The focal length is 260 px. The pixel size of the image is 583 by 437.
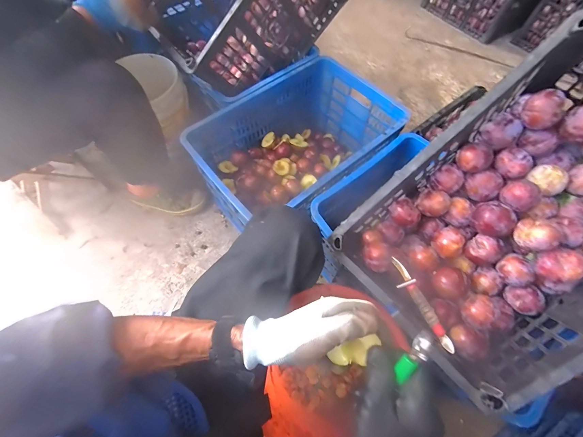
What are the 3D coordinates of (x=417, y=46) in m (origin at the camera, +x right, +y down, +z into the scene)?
(0.698, -0.952, 1.447)

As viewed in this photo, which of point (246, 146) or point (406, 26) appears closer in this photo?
point (246, 146)

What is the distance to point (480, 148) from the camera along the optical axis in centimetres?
47.7

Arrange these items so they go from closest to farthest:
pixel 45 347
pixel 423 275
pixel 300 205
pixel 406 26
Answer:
1. pixel 45 347
2. pixel 423 275
3. pixel 300 205
4. pixel 406 26

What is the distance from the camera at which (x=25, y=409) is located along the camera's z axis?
0.639ft

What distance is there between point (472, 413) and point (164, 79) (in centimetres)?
141.2

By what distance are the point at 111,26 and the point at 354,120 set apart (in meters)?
0.70

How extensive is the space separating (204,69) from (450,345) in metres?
0.85

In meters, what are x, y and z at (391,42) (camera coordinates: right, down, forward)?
(0.565, -0.998, 1.476)

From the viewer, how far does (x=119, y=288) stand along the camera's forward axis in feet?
2.75

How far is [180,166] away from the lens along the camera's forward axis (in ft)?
2.99

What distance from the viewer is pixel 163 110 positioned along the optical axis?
907mm

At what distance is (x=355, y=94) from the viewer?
46.24 inches

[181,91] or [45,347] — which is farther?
[181,91]

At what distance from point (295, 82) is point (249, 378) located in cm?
82.9

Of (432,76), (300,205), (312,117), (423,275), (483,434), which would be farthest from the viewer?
(432,76)

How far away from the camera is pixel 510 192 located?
1.511ft

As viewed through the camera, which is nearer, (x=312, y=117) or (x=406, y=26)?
(x=312, y=117)

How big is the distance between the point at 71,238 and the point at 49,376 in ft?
2.97

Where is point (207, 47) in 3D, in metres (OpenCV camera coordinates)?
(-0.219, -0.448, 0.684)

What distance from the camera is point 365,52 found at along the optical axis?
142.8cm

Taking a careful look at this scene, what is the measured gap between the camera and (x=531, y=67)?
37.6 centimetres

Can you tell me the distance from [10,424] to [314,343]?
23.7 centimetres
